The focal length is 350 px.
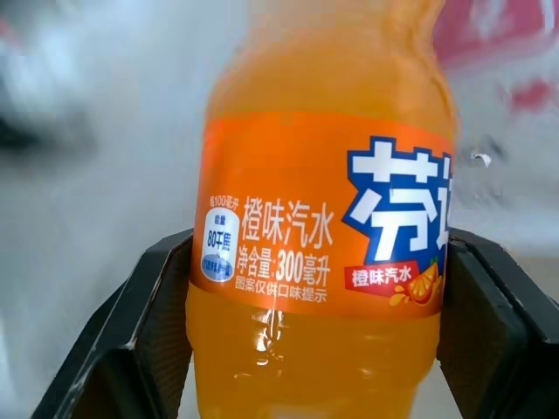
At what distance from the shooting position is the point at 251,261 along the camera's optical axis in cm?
6.5

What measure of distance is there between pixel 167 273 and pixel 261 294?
0.021 m

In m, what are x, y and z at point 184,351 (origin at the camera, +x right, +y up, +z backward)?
(-0.020, -0.031, -0.074)

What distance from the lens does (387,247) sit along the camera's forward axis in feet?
0.208

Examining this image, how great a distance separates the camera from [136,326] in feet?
0.198

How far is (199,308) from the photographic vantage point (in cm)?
7.0

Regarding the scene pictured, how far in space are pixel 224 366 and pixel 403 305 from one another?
0.121ft

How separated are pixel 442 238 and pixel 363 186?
0.023 meters

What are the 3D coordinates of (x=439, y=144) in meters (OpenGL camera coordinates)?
(0.033, 0.013, -0.069)

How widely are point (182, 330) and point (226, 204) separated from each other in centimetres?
3.0

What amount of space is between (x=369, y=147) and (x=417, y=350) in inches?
1.62

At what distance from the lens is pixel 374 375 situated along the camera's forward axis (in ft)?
0.214

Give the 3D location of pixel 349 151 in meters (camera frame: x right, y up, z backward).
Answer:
(0.013, 0.010, -0.061)

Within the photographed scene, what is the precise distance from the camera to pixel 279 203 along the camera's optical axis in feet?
0.207

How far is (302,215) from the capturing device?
63 mm

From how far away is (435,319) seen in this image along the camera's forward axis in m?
0.071

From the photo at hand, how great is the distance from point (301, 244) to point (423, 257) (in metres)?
0.024

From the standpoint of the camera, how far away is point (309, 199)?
2.45 inches
